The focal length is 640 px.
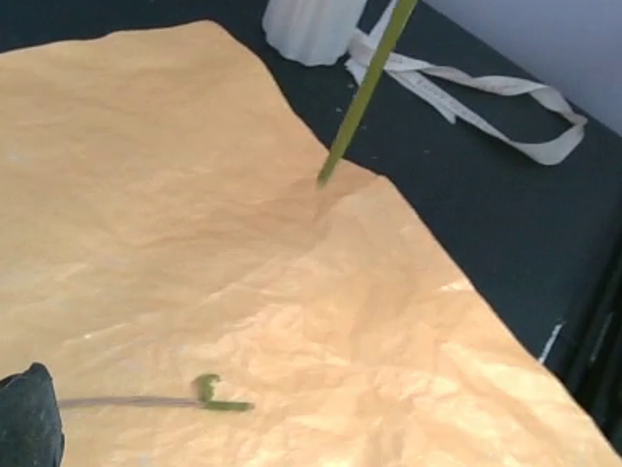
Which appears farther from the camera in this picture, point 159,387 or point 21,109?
point 21,109

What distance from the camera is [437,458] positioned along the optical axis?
1.236ft

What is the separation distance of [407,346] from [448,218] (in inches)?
5.43

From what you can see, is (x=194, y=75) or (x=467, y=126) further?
(x=467, y=126)

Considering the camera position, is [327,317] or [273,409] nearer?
[273,409]

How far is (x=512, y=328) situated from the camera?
1.508 ft

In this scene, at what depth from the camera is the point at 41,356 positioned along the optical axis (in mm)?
348

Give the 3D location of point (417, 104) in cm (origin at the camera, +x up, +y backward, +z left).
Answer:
(12.3, -59.5, -10.2)

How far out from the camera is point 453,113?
1.973 feet

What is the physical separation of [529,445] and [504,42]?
0.523 m

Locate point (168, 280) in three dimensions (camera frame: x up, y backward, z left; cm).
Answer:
(-2.8, -39.7, 8.7)

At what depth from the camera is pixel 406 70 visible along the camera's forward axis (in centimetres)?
61.9

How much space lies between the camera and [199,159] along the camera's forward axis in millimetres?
465

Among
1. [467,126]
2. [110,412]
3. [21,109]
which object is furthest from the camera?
[467,126]

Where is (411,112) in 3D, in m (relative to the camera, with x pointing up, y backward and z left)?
(0.113, -0.585, -0.094)

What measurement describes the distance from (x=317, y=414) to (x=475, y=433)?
0.333 feet

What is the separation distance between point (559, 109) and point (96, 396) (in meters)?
0.543

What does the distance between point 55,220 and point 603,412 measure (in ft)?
1.264

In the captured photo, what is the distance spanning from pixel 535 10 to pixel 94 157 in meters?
0.538

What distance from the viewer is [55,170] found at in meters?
0.421

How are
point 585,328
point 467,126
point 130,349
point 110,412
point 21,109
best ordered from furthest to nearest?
point 467,126, point 585,328, point 21,109, point 130,349, point 110,412

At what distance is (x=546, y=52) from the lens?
2.408 ft

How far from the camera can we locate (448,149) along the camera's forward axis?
0.567 metres
